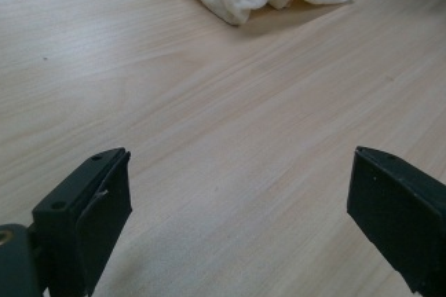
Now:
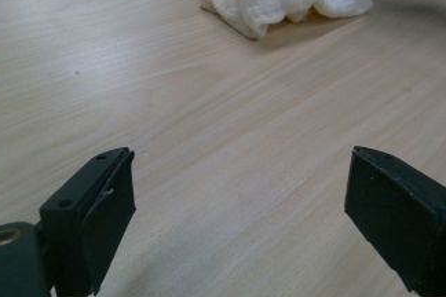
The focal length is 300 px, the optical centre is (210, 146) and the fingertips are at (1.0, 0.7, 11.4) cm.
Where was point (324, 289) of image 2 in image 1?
[302, 284]
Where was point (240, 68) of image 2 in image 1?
[220, 55]
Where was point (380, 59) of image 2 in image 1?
[363, 48]
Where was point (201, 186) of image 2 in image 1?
[176, 179]
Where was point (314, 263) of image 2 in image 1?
[293, 258]
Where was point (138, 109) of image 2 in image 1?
[110, 98]
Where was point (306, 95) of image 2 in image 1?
[287, 84]
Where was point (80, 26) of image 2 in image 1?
[49, 9]
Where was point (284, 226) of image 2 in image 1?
[262, 220]
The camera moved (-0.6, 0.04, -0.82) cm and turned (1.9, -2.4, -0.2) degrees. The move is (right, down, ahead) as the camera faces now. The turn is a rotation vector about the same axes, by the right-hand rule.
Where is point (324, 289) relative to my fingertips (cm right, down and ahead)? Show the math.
In image 1: (302, 284)
Lens distortion: small
With the camera's turn undone = (302, 284) rotated by (-1.9, 2.4, 0.2) degrees = (317, 299)
Parallax in y = 299 - 289 = 10 px
Pixels from centre = 299 - 146 = 153 px
Depth = (focal length * move down - pixels from centre * move ahead) / parallax = (300 * 0.04 - 153 * (-0.82)) / 10 = (12 - (-125.46)) / 10 = 137.46 / 10 = 13.7 cm
Right of the camera = (x - centre x) * depth / focal length = (324 - 210) * 13.7 / 300 = 5.2 cm
Down from the camera = (y - centre y) * depth / focal length = (289 - 146) * 13.7 / 300 = 6.5 cm
From the fingertips = (right, down, depth) - fingertips = (5.2, 6.5, 13.7) - (1.0, 0.7, 11.4) = (4.2, 5.8, 2.3) cm
Is that point where the fingertips would close? no
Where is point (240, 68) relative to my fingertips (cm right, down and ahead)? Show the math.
In image 1: (220, 55)
Lens distortion: small
With the camera's turn undone = (220, 55) rotated by (-1.9, 2.4, 0.2) degrees = (233, 66)
Parallax in x = 233 - 240 = -7 px, too small to triangulate
Depth ~ 22.7 cm
Right of the camera = (x - centre x) * depth / focal length = (240 - 210) * 22.7 / 300 = 2.3 cm
Down from the camera = (y - centre y) * depth / focal length = (68 - 146) * 22.7 / 300 = -5.9 cm
From the fingertips = (right, down, depth) - fingertips = (2.3, -5.9, 22.7) - (1.0, 0.7, 11.4) = (1.3, -6.6, 11.3) cm
Is that point where the fingertips would close? no
